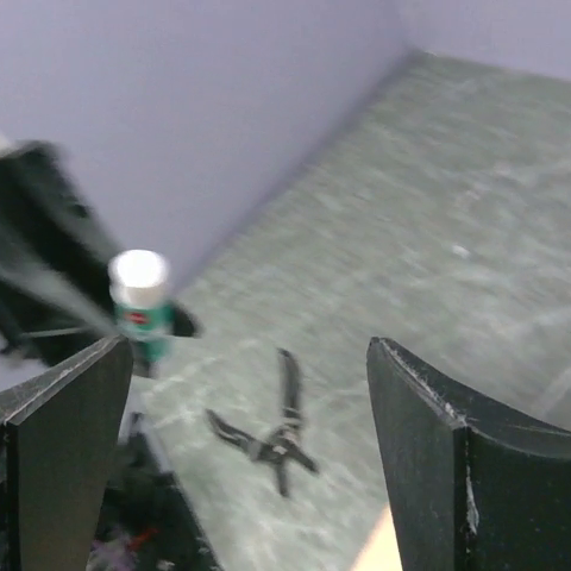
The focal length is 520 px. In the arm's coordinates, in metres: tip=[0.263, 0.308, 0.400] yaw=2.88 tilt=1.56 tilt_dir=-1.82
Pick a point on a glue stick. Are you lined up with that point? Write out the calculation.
Glue stick: at (142, 306)
Going straight down, the gripper lands: below the image
Offset right in the image: about -0.058 m
Offset up in the image: about 0.041 m
Image right, in the arm's axes = (cos(yaw), sin(yaw)) = (cos(2.88), sin(2.88)) = (-0.966, 0.259)
Image up, in the arm's axes = (-sin(yaw), cos(yaw)) = (-0.259, -0.966)
Move = offset right * image right + offset up * image up = -0.058 * (-0.966, 0.259) + 0.041 * (-0.259, -0.966) = (0.045, -0.055) m
Target = tip + move = (0.263, 0.308) + (0.045, -0.055) = (0.308, 0.253) m
Length of the move = sqrt(0.045^2 + (-0.055)^2) = 0.071 m
Lined up (within 0.02 m)? 0.071 >= 0.02, so no
